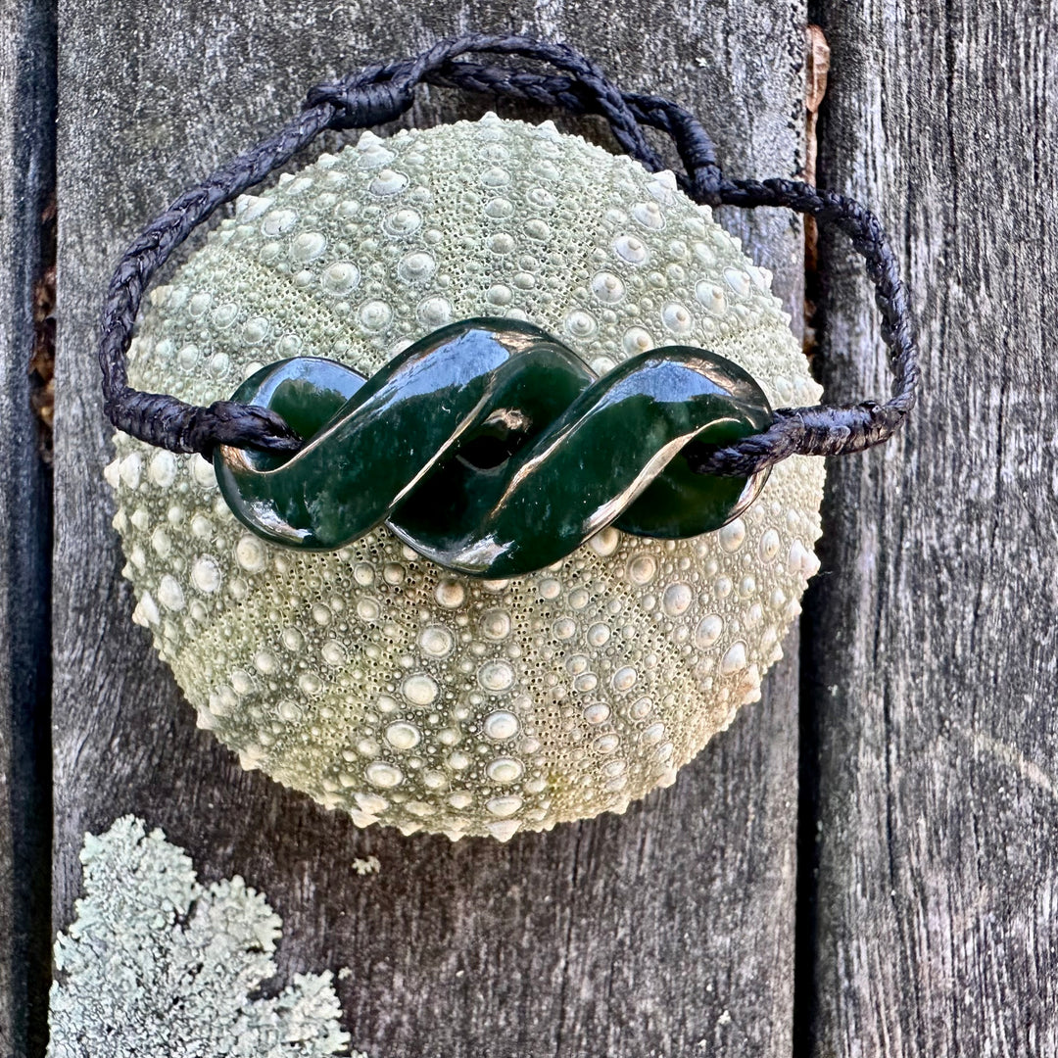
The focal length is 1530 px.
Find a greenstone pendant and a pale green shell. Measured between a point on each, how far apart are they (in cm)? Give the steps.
Greenstone pendant: at (493, 450), depth: about 14.9 cm
Pale green shell: at (398, 622), depth: about 15.3 cm
Offset in the image plane: about 2.0 cm
Depth offset = 15.3 - 14.9 = 0.4 cm
Total distance = sqrt(offset in the image plane^2 + depth offset^2) = sqrt(2.0^2 + 0.4^2) = 2.0 cm
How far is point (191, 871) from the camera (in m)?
0.194
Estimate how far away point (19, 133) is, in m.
0.203
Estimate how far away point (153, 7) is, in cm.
19.6
